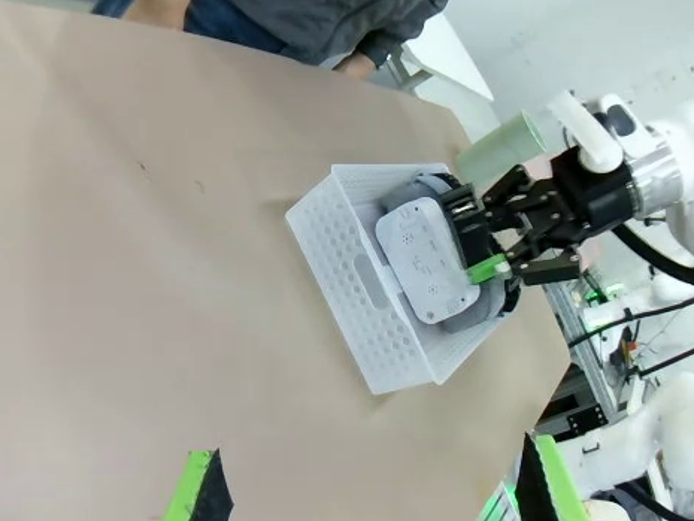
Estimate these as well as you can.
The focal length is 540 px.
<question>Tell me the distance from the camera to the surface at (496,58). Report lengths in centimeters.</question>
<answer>280.0 cm.</answer>
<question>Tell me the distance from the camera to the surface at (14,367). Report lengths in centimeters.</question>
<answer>25.9 cm.</answer>
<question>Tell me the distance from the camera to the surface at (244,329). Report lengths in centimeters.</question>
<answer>40.9 cm.</answer>
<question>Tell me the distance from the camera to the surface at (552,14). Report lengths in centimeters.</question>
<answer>254.1 cm.</answer>
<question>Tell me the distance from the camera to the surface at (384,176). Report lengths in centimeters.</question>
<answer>58.3 cm.</answer>
